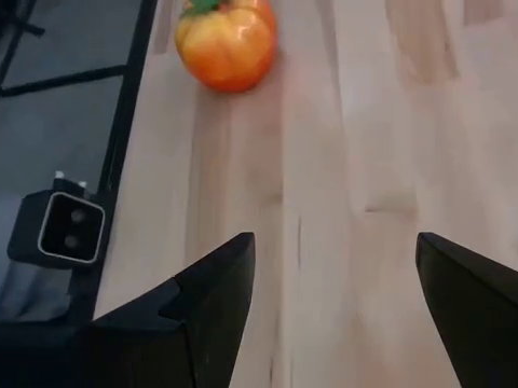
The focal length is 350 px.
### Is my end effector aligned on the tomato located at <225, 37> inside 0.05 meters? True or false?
False.

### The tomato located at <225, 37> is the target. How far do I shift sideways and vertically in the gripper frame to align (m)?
Left: 0.07 meters, up: 0.07 meters.

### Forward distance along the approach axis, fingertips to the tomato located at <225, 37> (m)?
0.17 meters.

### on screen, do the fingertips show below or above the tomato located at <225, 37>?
Below.

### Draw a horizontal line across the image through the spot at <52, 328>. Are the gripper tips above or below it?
Above.

